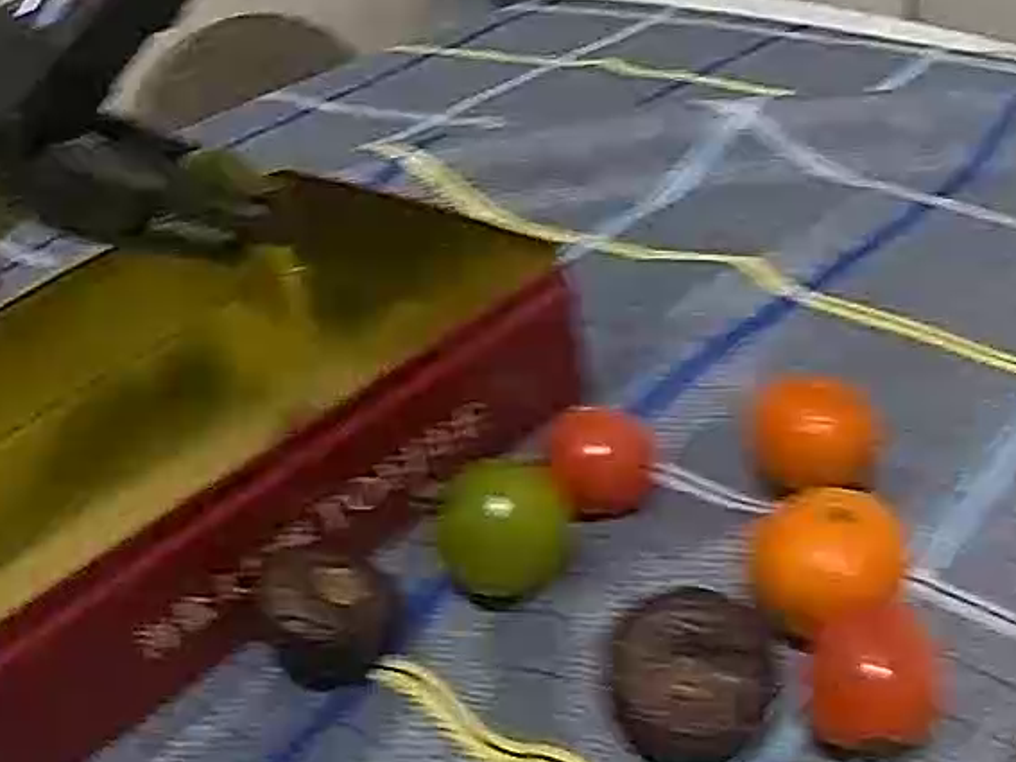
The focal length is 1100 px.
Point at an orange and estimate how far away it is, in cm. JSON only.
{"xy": [830, 547], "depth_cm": 25.2}
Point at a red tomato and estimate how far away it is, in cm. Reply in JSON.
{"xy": [601, 450], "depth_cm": 30.4}
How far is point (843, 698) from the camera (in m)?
0.227
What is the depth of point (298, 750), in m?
0.264
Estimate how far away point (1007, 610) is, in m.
0.263
